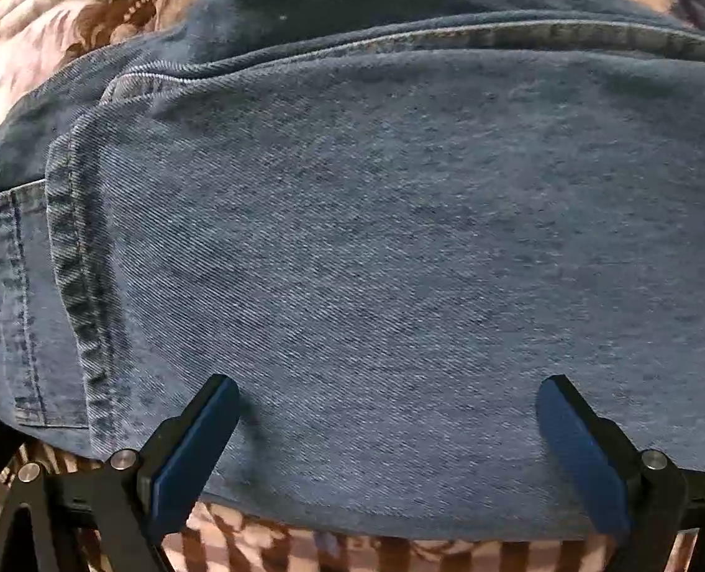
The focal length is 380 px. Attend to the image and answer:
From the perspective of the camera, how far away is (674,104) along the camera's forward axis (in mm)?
88

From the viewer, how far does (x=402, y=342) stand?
11.5cm

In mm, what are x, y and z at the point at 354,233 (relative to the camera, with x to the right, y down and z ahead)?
(0, -16, 114)

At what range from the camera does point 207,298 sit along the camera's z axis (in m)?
0.122

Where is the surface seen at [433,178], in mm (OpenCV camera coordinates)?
(24, -32, 108)

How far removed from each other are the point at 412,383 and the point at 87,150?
6.19 inches

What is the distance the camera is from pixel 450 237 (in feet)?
0.361

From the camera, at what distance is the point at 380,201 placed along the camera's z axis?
0.112 m

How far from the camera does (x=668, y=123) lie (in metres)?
0.090

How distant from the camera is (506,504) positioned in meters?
0.112

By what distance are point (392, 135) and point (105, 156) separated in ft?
0.373

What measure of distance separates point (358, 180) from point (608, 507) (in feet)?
0.365

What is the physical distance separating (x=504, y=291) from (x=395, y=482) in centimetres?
7.5

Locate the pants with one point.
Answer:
(452,234)

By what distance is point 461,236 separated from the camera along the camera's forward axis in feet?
0.359
